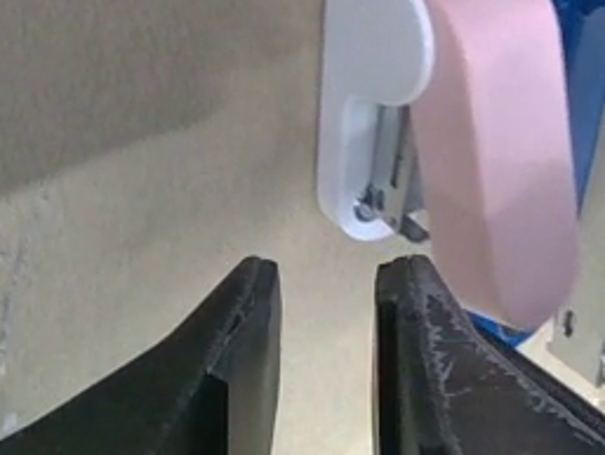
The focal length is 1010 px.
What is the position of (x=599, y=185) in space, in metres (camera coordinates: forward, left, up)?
(0.221, -0.066, 0.009)

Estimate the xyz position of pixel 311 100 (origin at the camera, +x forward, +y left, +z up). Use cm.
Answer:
(18.3, -0.2, 2.3)

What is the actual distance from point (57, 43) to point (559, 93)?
0.261 ft

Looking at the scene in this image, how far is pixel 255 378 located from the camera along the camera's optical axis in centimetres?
11.3

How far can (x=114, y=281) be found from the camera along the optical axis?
0.586 ft

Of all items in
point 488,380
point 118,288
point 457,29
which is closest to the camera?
point 488,380

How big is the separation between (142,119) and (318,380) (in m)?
0.094

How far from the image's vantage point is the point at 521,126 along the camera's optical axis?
161 mm

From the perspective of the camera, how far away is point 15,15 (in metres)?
0.139

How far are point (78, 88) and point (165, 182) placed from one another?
0.088ft

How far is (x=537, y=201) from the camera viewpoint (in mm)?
167

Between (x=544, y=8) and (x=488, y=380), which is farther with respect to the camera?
(x=544, y=8)

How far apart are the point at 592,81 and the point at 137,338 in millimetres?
106

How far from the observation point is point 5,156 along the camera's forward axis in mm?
151

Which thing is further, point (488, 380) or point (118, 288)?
point (118, 288)

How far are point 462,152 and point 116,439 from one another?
9.1 centimetres

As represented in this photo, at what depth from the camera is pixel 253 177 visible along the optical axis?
0.608 ft

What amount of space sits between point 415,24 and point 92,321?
0.249 ft

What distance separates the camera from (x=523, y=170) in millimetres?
163

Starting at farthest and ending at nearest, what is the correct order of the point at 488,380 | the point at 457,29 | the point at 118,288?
the point at 118,288 → the point at 457,29 → the point at 488,380

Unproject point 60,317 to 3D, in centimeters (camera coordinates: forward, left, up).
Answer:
(17.5, 4.0, -1.4)

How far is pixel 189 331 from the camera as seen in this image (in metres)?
0.114
